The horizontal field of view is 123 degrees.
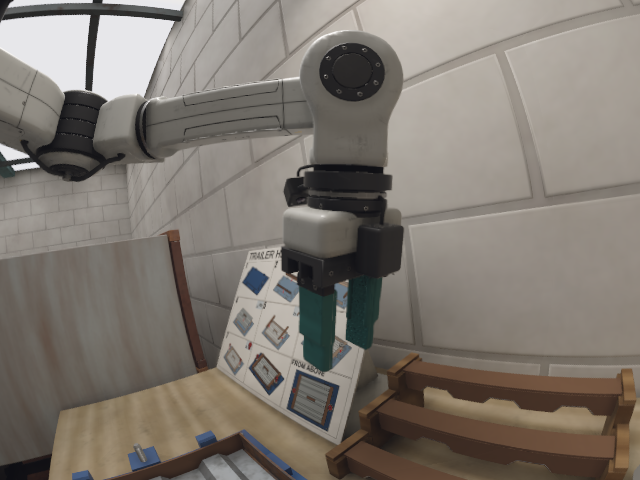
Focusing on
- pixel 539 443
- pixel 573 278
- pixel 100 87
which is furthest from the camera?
pixel 100 87

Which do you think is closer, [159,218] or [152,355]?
[152,355]

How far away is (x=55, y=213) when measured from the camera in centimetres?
293.0

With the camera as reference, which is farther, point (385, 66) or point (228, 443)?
point (228, 443)

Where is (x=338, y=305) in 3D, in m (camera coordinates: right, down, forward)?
(0.027, 0.096, 0.431)

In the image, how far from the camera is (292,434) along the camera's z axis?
368 millimetres

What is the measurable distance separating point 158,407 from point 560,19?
0.913 metres

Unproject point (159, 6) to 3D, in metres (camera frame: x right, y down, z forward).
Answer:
(-1.000, -1.455, 1.264)

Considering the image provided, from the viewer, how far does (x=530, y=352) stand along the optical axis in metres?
0.334

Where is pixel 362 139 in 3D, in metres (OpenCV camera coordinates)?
(0.029, -0.069, 0.195)

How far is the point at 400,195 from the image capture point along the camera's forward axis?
0.479 m

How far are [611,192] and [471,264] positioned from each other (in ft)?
0.754

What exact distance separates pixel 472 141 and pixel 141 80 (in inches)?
106.53

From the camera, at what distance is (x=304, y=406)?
39.5 centimetres

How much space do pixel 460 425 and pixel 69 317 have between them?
0.726m

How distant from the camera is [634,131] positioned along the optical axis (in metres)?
0.194

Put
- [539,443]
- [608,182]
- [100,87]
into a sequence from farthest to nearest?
[100,87]
[608,182]
[539,443]

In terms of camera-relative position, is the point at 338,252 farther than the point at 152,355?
No

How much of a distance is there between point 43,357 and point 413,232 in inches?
31.18

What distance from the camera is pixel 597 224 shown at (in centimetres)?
25.4

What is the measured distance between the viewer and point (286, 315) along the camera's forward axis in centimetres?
51.5

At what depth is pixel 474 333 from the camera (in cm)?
40.3

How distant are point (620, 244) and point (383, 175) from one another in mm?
326
